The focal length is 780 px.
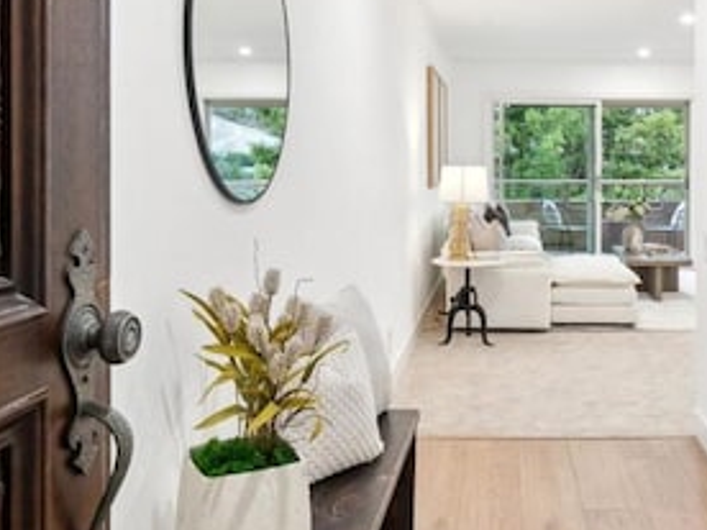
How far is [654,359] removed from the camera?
202 inches

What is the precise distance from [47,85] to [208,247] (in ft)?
3.27

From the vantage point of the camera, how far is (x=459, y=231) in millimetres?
6056

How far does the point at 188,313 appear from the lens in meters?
1.78

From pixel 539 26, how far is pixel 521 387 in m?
3.77

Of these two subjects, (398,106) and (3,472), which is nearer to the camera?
(3,472)

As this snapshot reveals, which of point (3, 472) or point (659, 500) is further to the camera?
point (659, 500)

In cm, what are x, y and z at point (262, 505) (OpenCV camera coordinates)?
(-14, 42, 154)

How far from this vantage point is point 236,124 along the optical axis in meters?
1.96

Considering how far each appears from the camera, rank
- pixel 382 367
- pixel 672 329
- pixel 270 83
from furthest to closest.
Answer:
pixel 672 329
pixel 382 367
pixel 270 83

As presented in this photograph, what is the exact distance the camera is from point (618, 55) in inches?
326

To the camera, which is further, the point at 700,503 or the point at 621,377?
the point at 621,377

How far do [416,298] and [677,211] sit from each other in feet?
13.5

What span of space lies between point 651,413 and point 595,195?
488 centimetres

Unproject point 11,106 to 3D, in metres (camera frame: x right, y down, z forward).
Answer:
(-0.32, -0.16, 0.83)

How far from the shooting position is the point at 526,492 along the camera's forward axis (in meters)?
3.19

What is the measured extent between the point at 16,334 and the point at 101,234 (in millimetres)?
182

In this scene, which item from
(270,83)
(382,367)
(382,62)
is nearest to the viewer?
(270,83)

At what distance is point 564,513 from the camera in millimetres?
2987

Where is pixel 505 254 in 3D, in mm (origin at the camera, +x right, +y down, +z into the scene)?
(1305, -89, 6512)

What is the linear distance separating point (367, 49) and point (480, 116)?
17.2 feet

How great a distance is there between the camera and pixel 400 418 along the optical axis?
2.79m

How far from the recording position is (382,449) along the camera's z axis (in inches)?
96.6
